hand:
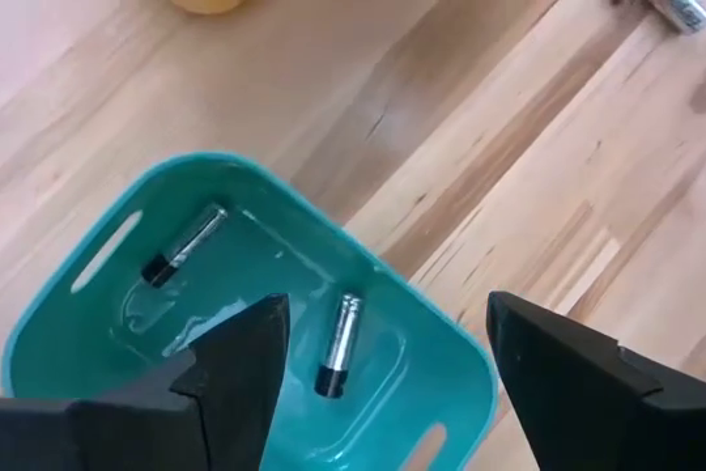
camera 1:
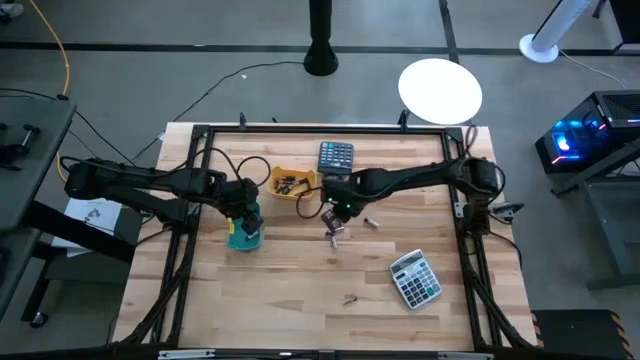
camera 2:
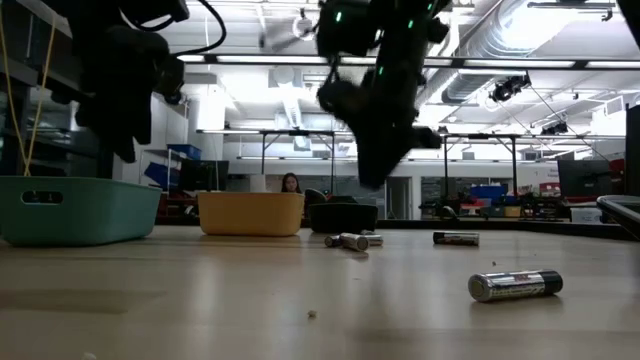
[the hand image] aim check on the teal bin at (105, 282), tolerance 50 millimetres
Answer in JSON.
{"answer": false}
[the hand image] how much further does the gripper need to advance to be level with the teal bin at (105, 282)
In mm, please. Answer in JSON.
{"answer_mm": 61}
